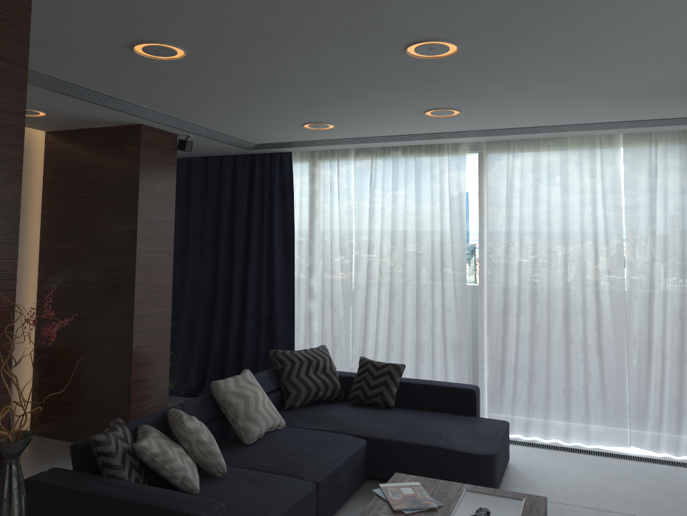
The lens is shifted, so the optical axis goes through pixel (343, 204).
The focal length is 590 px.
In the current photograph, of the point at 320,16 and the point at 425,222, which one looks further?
the point at 425,222

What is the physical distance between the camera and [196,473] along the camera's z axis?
3.09 metres

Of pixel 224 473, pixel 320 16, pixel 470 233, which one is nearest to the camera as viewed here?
pixel 320 16

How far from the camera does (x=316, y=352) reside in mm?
5007

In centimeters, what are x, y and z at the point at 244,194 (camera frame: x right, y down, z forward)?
(-103, -11, 619)

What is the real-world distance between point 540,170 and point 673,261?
1260 millimetres

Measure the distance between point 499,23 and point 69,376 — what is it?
428 cm

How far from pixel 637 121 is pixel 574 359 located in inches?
78.8

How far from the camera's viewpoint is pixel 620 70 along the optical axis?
317cm

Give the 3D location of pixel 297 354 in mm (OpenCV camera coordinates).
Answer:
(-378, 1228, 4881)

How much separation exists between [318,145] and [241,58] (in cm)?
256

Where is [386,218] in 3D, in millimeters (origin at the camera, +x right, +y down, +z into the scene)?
(411, 131, 5714)

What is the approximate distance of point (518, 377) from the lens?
200 inches

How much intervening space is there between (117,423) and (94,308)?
1.93 meters

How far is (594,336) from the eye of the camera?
4.90 m

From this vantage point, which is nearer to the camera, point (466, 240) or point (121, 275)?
point (121, 275)

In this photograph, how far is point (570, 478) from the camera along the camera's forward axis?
13.6 feet

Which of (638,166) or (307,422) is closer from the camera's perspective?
(307,422)

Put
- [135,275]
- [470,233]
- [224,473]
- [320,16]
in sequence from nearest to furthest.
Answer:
[320,16], [224,473], [135,275], [470,233]

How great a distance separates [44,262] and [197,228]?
1697 millimetres

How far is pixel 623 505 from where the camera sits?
3.72m

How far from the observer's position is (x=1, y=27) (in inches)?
63.7

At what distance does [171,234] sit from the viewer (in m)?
5.06
